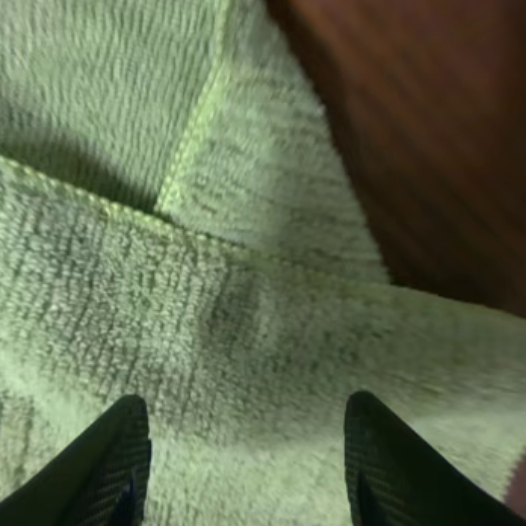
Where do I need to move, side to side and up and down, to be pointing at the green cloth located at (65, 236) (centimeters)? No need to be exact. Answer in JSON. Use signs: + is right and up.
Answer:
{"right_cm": -4, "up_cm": 3}
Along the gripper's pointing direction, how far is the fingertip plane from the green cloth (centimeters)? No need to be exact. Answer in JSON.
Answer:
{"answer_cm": 3}
